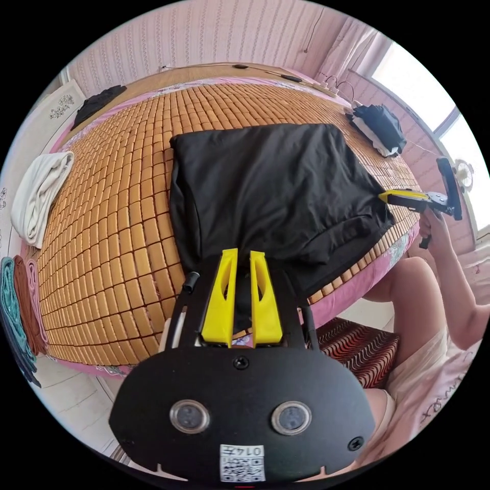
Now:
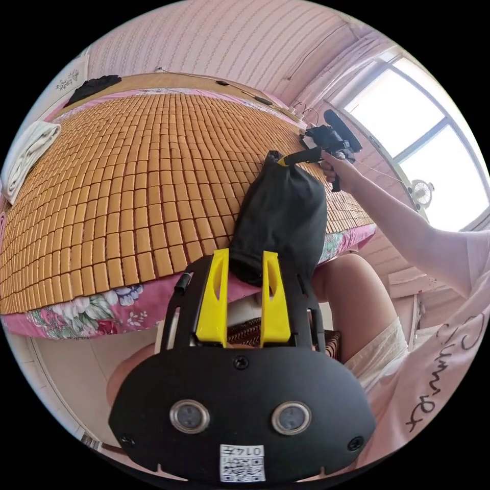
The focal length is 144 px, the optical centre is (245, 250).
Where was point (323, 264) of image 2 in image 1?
[393, 267]
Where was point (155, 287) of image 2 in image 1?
hidden
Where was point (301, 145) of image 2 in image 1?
[353, 127]
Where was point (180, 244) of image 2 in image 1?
hidden
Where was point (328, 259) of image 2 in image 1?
[395, 261]
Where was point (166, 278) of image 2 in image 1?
hidden
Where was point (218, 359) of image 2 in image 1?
on the gripper
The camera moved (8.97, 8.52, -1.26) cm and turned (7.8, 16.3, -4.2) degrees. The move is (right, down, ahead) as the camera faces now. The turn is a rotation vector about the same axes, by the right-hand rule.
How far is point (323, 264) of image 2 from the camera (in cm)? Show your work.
In image 1: (393, 267)
Lens distortion: too large to triangulate
Depth ≈ 43.7 cm
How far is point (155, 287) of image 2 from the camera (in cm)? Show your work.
In image 1: hidden, so can't triangulate
Depth ≈ 17.3 cm
